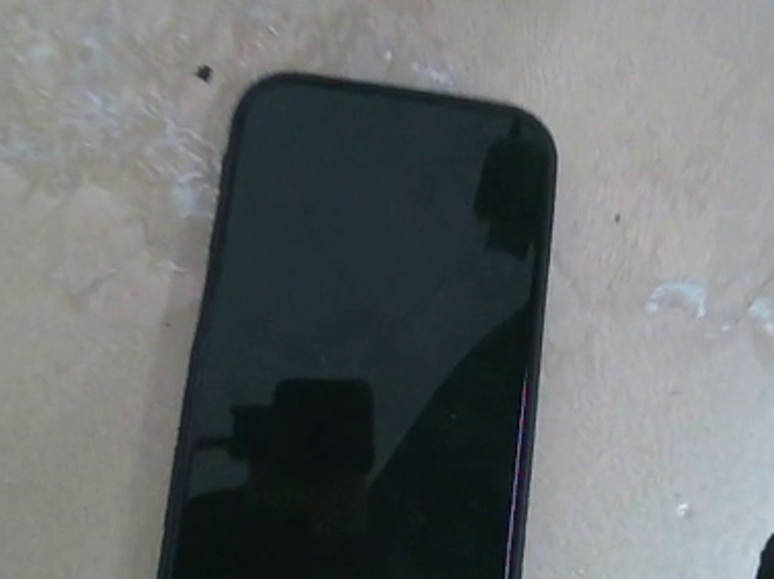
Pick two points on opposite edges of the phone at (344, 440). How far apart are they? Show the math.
True size ≈ 7.5 cm
Edges: (182, 424), (527, 459)
Size in the image = √((527 − 182)² + (459 − 424)²) = 347 px
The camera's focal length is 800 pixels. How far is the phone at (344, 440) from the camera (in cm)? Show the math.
Depth = focal length × true size / size in the image = 800 × 7.5 / 347 = 17.3 cm
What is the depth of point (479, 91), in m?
0.191
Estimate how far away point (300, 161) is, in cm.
18.0
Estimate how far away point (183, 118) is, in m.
0.186
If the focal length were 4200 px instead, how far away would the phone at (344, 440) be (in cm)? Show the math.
Depth = focal length × true size / size in the image = 4200 × 7.5 / 347 = 90.8 cm
